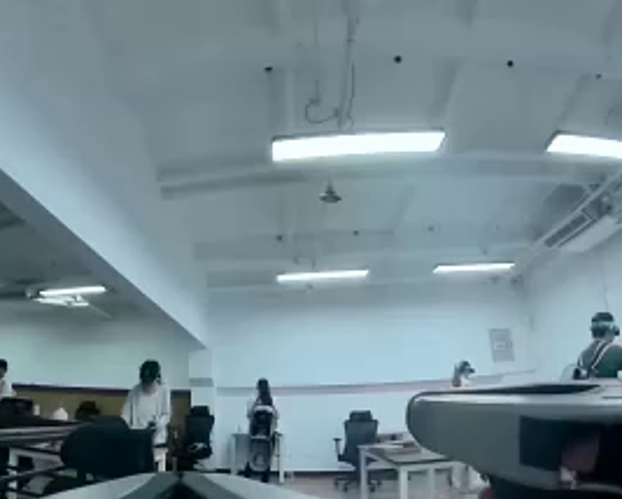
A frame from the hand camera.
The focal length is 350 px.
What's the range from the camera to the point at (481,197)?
About 439.0 centimeters
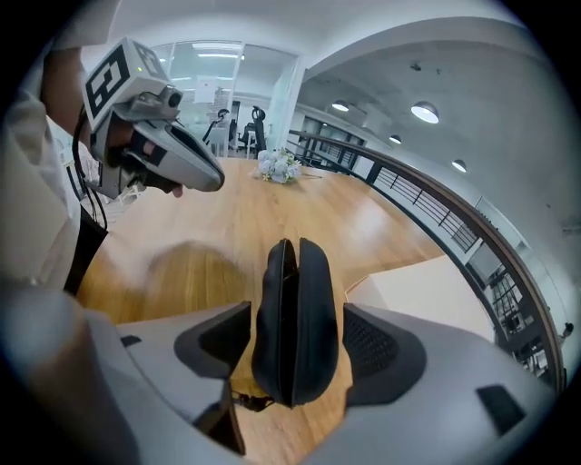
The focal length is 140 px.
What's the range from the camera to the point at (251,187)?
About 35.8 centimeters
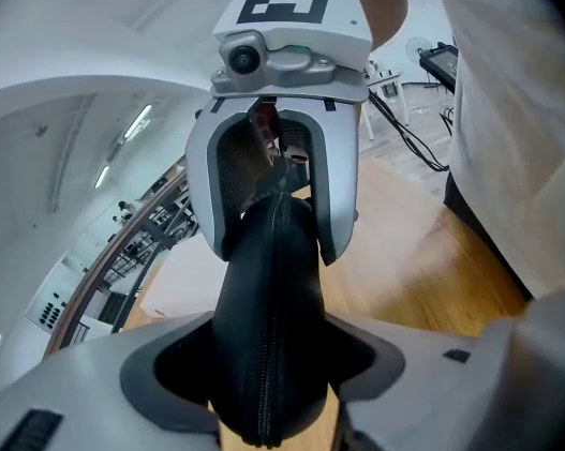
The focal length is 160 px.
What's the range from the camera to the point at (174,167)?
About 370.3 centimeters
